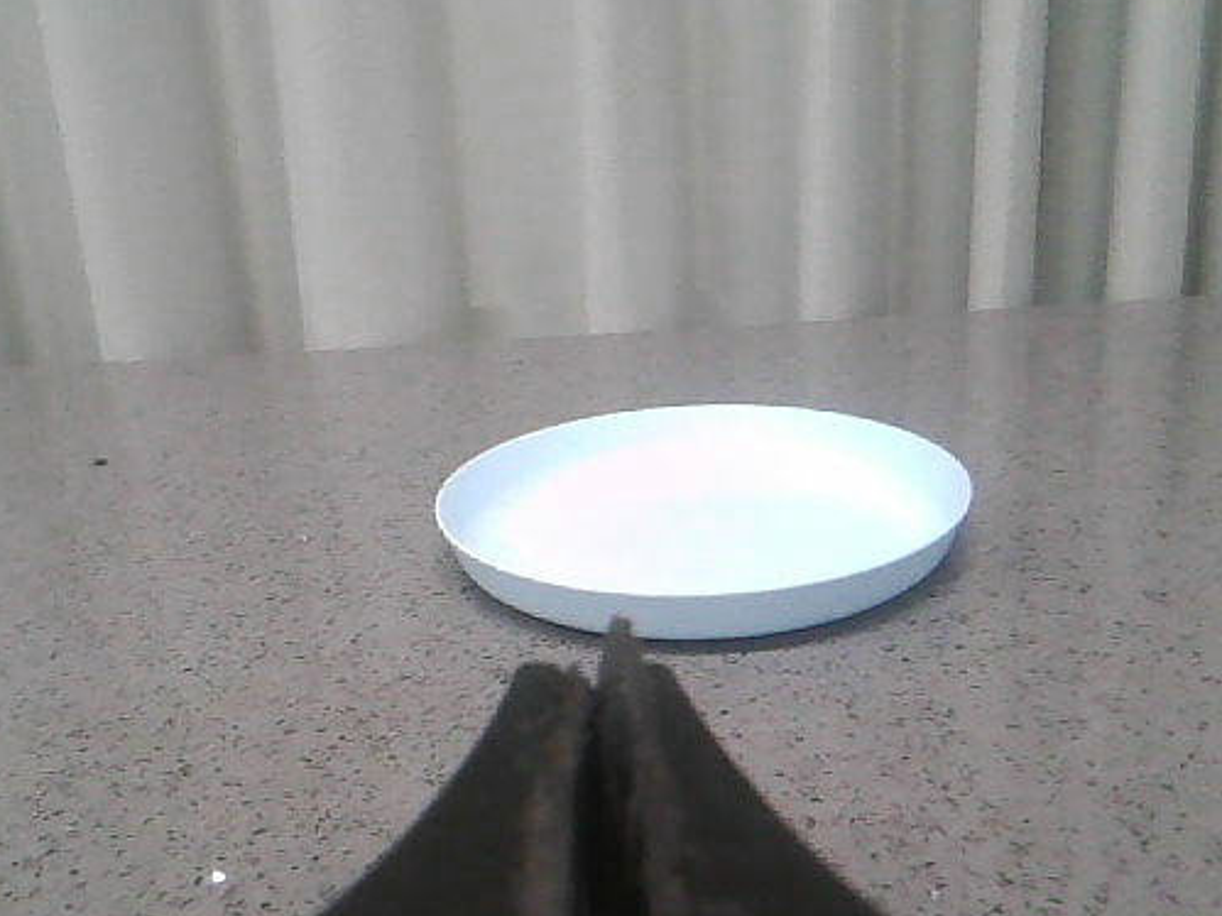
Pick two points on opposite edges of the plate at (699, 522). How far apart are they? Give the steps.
Actual span ~ 17.4 cm
Edge pixels: (437, 521), (961, 521)
Apparent span = 961 - 437 = 524 px
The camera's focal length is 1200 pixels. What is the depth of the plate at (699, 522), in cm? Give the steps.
Depth = focal length * actual span / apparent span = 1200 * 17.4 / 524 = 39.8 cm
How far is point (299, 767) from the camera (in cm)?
30.3
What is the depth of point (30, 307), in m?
0.775
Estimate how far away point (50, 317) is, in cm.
77.3
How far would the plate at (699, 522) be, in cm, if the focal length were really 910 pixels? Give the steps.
Depth = focal length * actual span / apparent span = 910 * 17.4 / 524 = 30.2 cm
